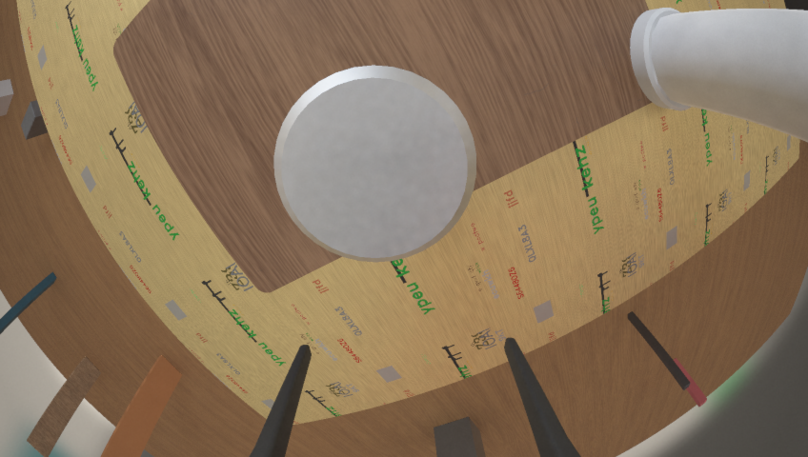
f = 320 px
vertical end effector jog to the can in wrist frame ... 9.1 cm up
the can left or right of hand ... left
forward reach from fingertips to the spot at (396, 387) ... 11.6 cm
the spot at (396, 387) L-R distance from jaws ... 0.8 cm to the left
depth to the can ... 9.3 cm
fingertips → the spot at (146, 98) ... 26.9 cm
the spot at (501, 332) left-right relation to gripper ... right
forward TCP travel left to the spot at (501, 332) ... 11.5 cm
